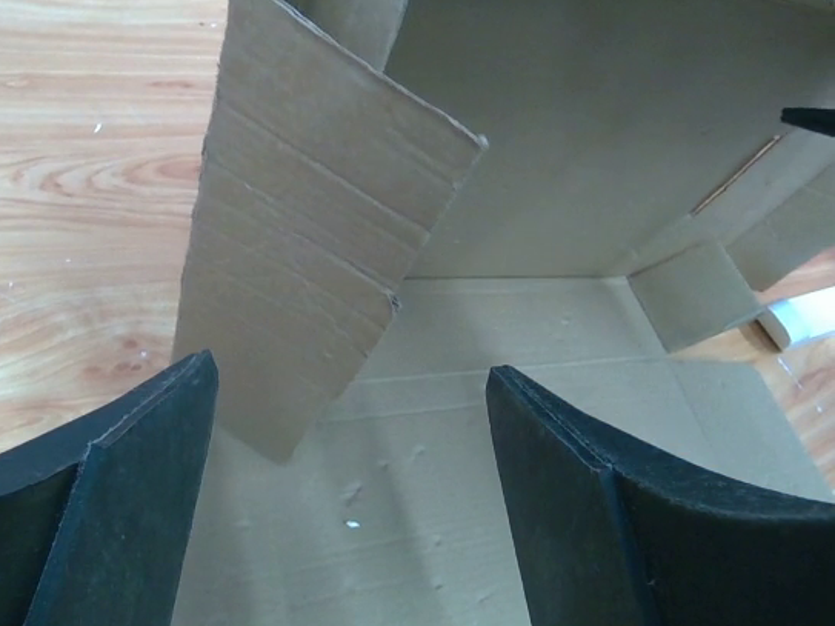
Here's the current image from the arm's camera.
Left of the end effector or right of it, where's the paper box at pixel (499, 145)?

right

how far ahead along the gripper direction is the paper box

12.4 cm

